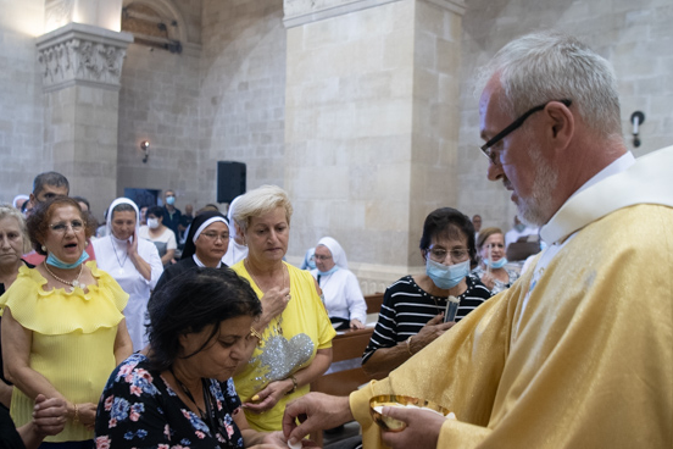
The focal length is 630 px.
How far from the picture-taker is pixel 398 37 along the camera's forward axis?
597 cm

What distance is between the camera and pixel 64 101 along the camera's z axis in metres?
11.7

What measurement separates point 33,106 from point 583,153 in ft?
41.5

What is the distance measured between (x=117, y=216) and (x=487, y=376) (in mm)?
3494

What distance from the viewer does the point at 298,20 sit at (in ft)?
22.3

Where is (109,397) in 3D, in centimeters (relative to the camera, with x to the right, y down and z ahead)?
(-57, 43, 157)

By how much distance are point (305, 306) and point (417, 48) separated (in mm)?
3886

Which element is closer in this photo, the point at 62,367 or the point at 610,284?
the point at 610,284

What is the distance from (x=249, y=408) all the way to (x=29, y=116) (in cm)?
1157

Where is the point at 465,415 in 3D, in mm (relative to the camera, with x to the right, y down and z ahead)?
(327, 486, 1601)

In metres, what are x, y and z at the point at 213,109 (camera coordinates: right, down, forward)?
(-2.90, -2.72, 14.96)

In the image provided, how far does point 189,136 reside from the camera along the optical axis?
15.0 metres

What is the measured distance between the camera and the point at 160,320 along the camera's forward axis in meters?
1.69

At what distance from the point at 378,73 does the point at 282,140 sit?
7.08 m

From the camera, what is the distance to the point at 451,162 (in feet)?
21.2

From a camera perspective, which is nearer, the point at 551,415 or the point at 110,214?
the point at 551,415

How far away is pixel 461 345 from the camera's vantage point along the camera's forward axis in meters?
1.71

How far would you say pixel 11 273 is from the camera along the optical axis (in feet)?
10.5

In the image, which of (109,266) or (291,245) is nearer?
(109,266)

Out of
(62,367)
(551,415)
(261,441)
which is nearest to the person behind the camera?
(551,415)

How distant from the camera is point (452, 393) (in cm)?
166

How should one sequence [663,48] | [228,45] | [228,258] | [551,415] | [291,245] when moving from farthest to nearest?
1. [228,45]
2. [663,48]
3. [291,245]
4. [228,258]
5. [551,415]

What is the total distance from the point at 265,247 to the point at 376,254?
355cm
